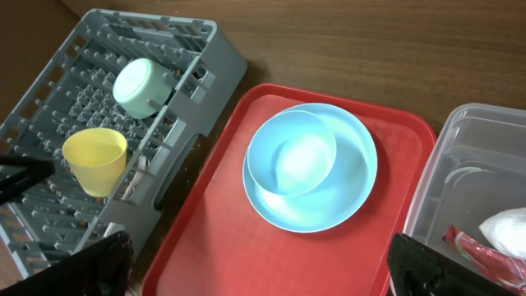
the white napkin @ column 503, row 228 horizontal offset from tool tip (mm): 224 to the right
TCP approach offset of the white napkin (mm): 121
